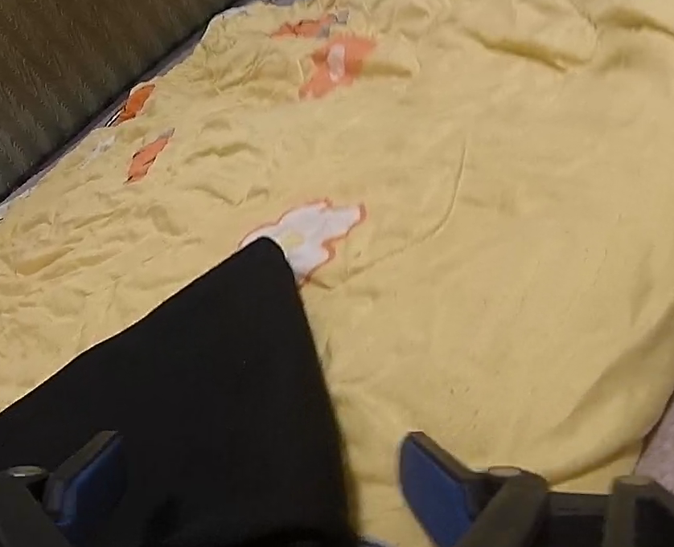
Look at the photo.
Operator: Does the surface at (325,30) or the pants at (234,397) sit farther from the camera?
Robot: the surface at (325,30)
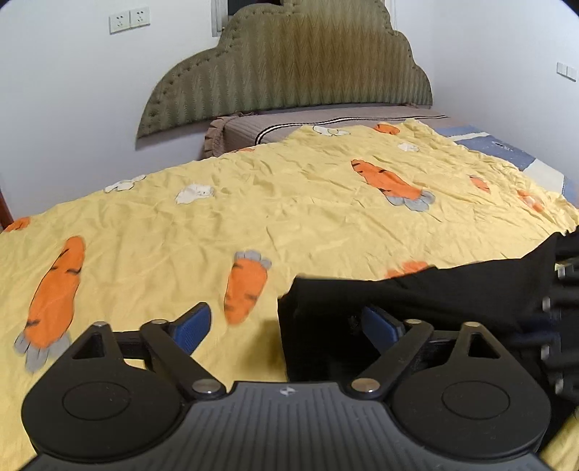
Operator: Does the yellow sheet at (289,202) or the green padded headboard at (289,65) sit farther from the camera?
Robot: the green padded headboard
